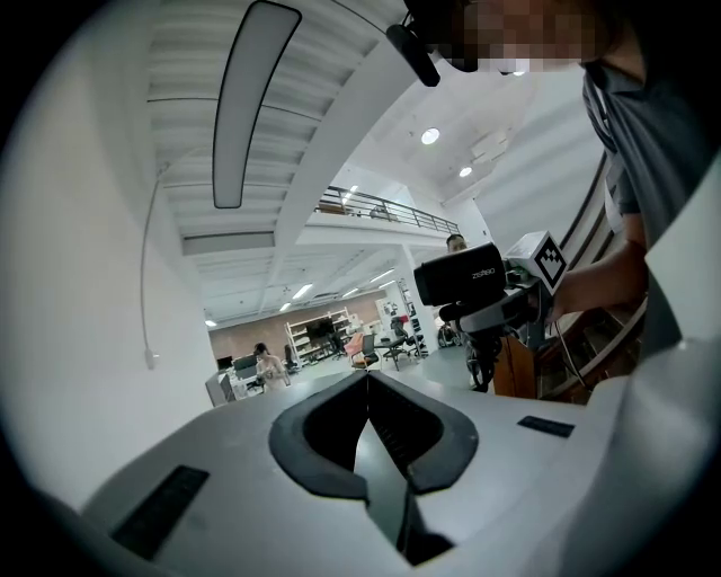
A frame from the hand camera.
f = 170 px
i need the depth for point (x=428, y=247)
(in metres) 4.263 m.
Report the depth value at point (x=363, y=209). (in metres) 3.300 m.
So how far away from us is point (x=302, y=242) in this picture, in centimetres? 210.8 cm.
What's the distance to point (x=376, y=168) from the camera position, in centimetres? 438.9 cm.
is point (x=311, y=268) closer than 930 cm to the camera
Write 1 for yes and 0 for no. 1
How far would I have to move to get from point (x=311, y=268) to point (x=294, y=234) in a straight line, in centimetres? 205.8 cm.
